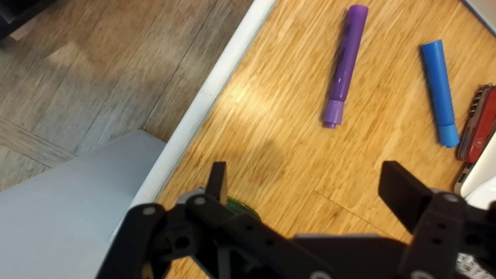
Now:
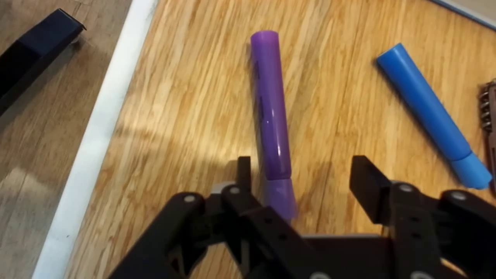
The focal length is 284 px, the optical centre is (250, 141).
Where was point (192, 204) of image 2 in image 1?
on the gripper
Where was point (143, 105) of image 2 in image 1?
[273, 30]
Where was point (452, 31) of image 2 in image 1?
[478, 42]
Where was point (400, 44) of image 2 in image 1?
[440, 40]
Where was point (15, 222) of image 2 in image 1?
[64, 88]
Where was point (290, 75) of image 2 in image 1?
[364, 39]
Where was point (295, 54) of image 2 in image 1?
[372, 25]
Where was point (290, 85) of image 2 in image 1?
[361, 45]
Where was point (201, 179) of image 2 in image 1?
[292, 86]
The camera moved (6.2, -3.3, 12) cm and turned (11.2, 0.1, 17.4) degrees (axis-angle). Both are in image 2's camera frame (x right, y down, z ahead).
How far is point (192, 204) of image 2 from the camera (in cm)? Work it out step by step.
In image 1: it moves with the camera, so can't triangulate
Depth ≈ 11.1 cm
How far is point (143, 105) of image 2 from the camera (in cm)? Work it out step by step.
In image 1: (273, 30)
Lens distortion: small
Without the rotation = (273, 30) rotated by (-11.2, -0.1, -17.4) degrees = (247, 88)
Parallax in x = 247 - 143 = 104 px
Pixels from centre = 247 - 250 = -3 px
Depth = (focal length * move right - pixels from centre * move ahead) / parallax = (284 * 6.2 - (-3) * 12) / 104 = (1760.8 - (-36)) / 104 = 1796.8 / 104 = 17.3 cm
